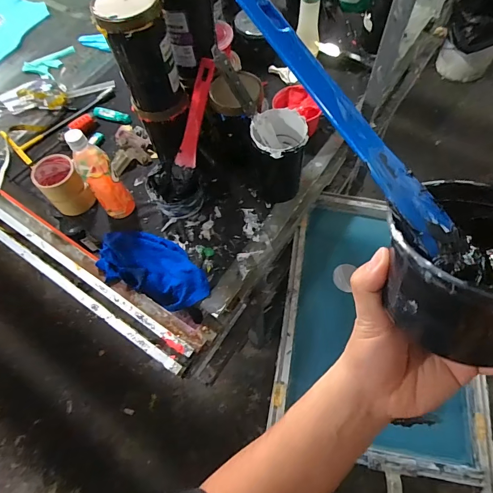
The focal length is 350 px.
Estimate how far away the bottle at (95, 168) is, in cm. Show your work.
Edges: (69, 129), (129, 215)
Actual size ≈ 20.6 cm
Apparent size = √((129 − 69)² + (215 − 129)²) = 105 px
Distance from the camera = focal length × actual size ÷ apparent size = 350 × 20.6 ÷ 105 = 68.7 cm
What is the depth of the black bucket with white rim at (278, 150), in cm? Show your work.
Edges: (275, 109), (288, 201)
Actual size ≈ 18.6 cm
Apparent size = √((288 − 275)² + (201 − 109)²) = 93 px
Distance from the camera = focal length × actual size ÷ apparent size = 350 × 18.6 ÷ 93 = 70.0 cm
